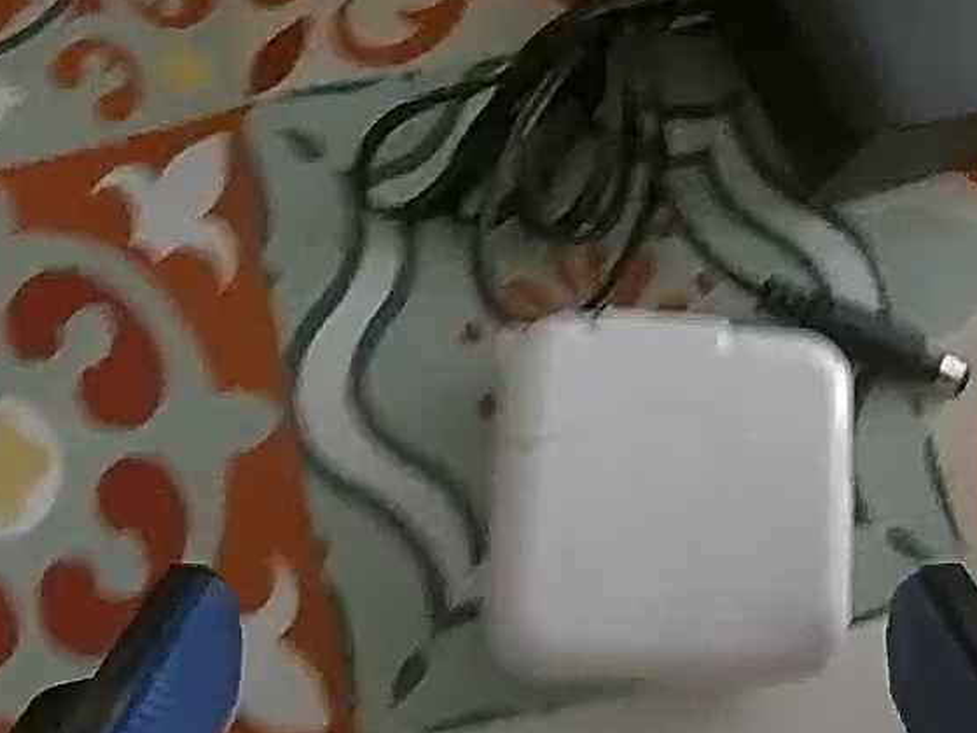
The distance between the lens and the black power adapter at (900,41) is 6 inches.
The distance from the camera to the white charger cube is 5 inches.
